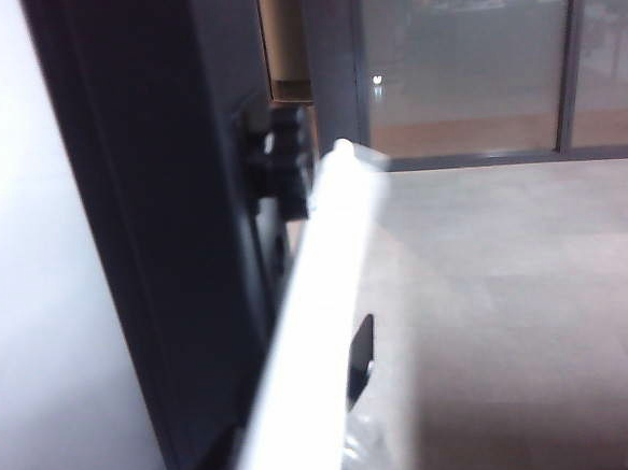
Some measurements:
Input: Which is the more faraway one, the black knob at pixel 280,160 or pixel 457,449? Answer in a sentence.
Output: Comparing the black knob at pixel 280,160 with pixel 457,449, the object at greater depth is pixel 457,449.
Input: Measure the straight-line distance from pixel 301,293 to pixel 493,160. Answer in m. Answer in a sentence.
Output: The distance from pixel 301,293 to pixel 493,160 is 2.96 metres.
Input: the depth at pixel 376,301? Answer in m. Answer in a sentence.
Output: Pixel 376,301 appears at a camera distance of 1.75 metres.
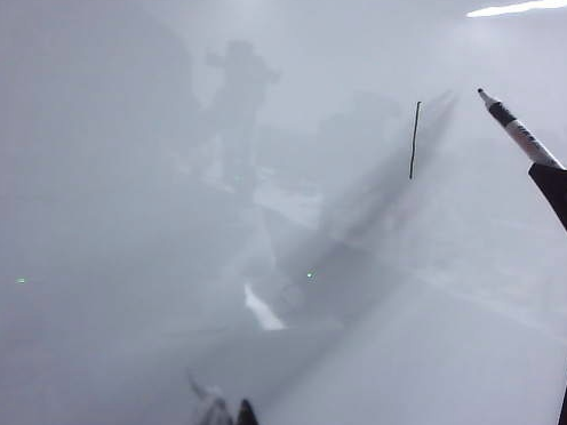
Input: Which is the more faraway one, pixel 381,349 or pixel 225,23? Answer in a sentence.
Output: Comparing pixel 381,349 with pixel 225,23, the object at greater depth is pixel 381,349.
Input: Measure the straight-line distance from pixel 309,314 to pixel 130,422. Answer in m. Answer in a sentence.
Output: The distance from pixel 309,314 to pixel 130,422 is 0.19 metres.
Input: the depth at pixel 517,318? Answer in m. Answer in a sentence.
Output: Pixel 517,318 appears at a camera distance of 0.63 metres.
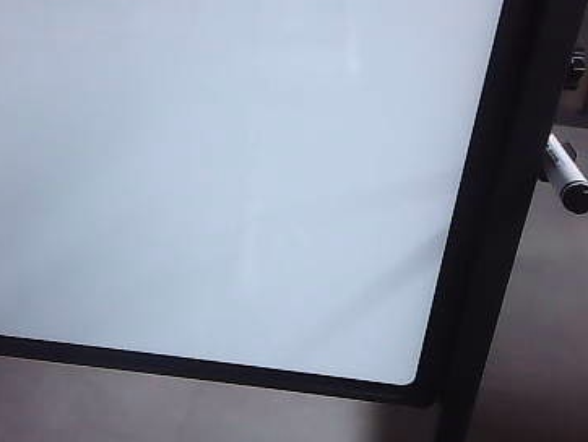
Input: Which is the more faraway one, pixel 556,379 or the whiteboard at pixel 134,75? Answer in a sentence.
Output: Comparing pixel 556,379 with the whiteboard at pixel 134,75, the object at greater depth is pixel 556,379.
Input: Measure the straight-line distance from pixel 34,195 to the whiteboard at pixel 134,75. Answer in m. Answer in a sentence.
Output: The distance from pixel 34,195 to the whiteboard at pixel 134,75 is 0.10 metres.
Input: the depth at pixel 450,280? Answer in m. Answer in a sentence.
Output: Pixel 450,280 appears at a camera distance of 0.46 metres.
